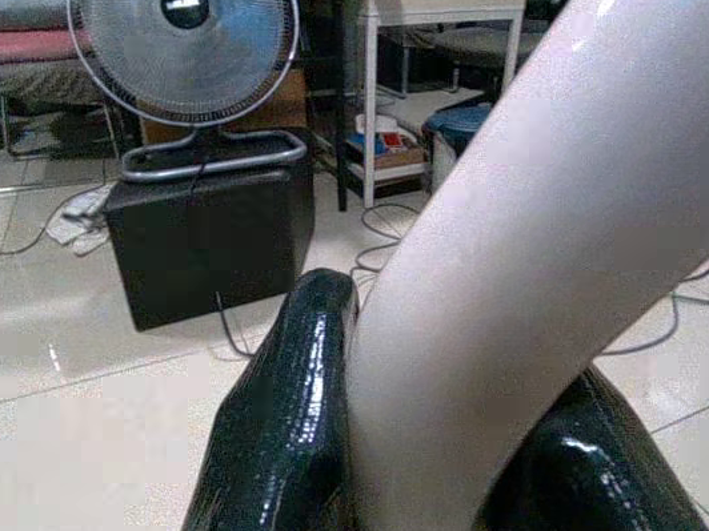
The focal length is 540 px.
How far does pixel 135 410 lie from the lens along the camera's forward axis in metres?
0.930

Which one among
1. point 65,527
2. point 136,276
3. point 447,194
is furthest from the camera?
point 136,276

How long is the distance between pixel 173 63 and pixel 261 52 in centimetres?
16.8

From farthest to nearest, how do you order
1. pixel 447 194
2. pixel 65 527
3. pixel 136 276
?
pixel 136 276
pixel 65 527
pixel 447 194

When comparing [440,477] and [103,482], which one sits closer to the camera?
[440,477]

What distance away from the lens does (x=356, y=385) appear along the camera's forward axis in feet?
0.213

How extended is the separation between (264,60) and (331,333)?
107.7cm

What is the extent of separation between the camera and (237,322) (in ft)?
3.684

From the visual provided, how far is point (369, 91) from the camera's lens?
1.392 m

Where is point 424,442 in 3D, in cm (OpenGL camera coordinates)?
(0.8, -2.0, -6.3)

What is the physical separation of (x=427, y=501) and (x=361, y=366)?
0.061ft

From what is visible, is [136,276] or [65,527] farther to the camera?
[136,276]

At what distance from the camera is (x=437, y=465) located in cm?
6.4

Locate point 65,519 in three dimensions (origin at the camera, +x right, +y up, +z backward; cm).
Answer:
(-40.8, -35.9, -77.9)

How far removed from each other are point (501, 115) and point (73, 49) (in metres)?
1.885

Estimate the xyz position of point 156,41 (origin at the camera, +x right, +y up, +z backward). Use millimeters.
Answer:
(-370, 418, -990)

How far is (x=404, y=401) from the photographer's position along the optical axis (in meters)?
0.062

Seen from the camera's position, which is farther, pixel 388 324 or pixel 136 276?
pixel 136 276

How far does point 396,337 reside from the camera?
0.061m

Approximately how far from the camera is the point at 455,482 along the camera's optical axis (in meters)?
0.065

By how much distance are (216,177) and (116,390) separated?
1.422ft

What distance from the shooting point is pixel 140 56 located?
0.988m

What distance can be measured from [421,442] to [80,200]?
159.4cm
